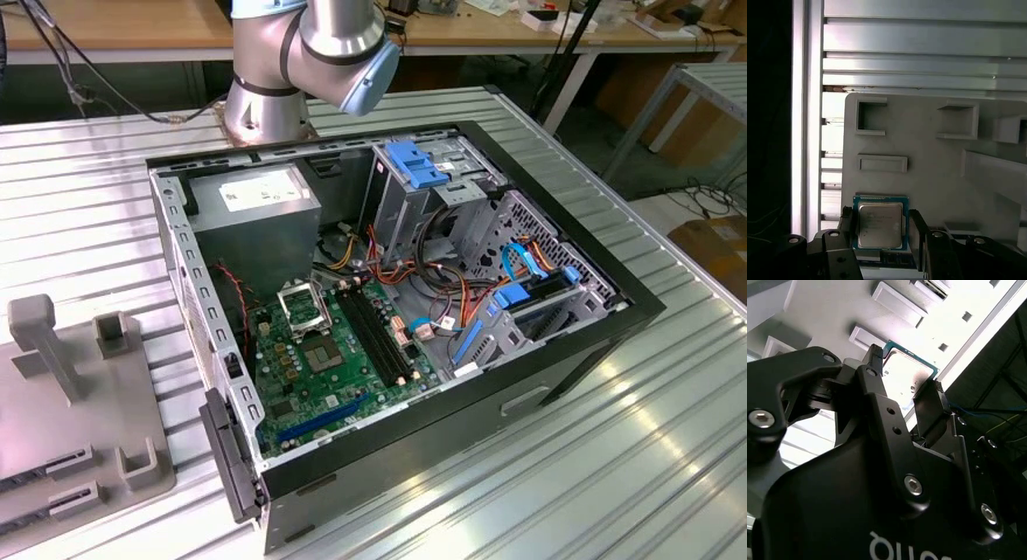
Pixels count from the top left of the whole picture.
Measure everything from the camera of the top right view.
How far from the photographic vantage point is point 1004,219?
0.942 feet

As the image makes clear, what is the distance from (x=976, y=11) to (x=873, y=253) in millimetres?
306

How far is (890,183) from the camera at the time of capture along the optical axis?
0.275m

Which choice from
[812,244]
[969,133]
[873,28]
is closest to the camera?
[812,244]

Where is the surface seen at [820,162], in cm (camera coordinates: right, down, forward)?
(-8.2, 2.8, 27.9)

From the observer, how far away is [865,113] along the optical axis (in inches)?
10.69

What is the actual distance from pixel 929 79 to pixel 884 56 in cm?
6.1

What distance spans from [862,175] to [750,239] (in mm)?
1158

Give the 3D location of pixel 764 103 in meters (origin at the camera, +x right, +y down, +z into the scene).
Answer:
(-0.588, -0.175, 1.067)

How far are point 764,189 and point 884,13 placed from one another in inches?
42.94

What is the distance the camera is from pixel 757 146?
1.079 meters

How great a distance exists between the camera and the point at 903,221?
155 millimetres

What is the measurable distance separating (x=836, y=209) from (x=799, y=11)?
24.3 centimetres

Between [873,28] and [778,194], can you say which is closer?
[873,28]

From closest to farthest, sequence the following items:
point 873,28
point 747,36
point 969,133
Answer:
point 969,133 < point 873,28 < point 747,36

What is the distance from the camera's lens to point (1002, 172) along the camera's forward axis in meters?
0.190

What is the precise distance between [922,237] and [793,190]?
0.208 m

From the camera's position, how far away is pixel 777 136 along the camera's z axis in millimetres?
1083

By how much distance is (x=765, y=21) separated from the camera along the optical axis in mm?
1046

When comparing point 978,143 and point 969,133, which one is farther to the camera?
point 978,143

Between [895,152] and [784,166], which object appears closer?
[895,152]

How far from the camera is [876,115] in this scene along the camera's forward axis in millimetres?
272

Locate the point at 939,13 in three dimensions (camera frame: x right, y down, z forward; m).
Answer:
(0.062, -0.148, 0.276)
